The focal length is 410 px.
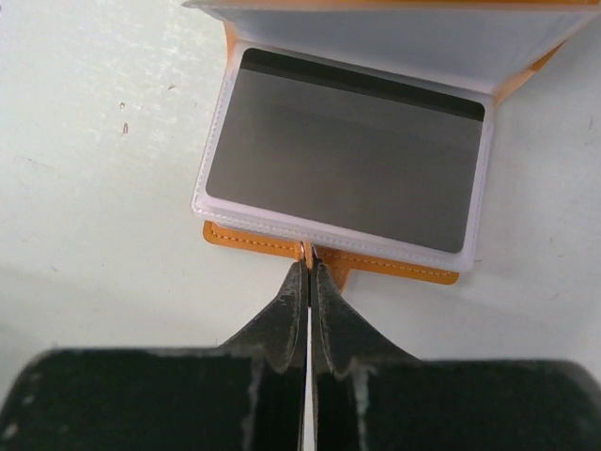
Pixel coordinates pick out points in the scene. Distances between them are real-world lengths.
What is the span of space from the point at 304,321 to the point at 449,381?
0.203ft

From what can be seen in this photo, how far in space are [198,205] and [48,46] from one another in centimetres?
8.8

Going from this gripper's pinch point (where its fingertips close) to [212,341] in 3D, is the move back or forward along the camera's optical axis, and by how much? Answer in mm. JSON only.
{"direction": "forward", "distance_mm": 37}

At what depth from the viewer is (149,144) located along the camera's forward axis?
6.45 inches

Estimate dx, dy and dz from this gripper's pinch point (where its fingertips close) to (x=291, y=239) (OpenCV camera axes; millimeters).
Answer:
(-7, -12, 10)

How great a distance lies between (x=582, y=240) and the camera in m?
0.167

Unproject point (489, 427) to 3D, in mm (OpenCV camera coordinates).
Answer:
(14, 15, 29)

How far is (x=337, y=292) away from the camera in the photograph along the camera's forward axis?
0.112 m

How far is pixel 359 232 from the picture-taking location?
0.143m

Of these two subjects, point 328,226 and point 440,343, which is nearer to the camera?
point 328,226

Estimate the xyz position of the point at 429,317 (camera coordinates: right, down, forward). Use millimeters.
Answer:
(58, 41, 179)

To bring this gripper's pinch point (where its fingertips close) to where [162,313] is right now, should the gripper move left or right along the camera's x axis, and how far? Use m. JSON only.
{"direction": "left", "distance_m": 0.065}

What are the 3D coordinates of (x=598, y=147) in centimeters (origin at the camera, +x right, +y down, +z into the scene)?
(11.9, -3.1, 15.7)

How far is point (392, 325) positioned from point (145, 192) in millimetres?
121

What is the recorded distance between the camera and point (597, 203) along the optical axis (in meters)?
0.163

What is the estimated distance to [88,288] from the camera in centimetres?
18.2

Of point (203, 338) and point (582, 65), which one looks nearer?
point (582, 65)

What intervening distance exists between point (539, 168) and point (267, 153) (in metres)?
0.110

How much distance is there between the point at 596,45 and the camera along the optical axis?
147 millimetres

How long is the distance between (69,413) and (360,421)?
2.2 centimetres

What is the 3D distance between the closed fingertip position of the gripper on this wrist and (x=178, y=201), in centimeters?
6.3

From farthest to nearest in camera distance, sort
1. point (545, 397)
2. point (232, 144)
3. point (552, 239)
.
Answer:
point (552, 239) → point (232, 144) → point (545, 397)

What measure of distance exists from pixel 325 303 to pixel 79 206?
0.407 feet

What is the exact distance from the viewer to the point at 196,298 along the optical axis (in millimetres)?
181

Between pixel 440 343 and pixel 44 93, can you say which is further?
pixel 440 343

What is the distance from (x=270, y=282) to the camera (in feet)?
0.581

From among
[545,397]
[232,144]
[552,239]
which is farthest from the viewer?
[552,239]
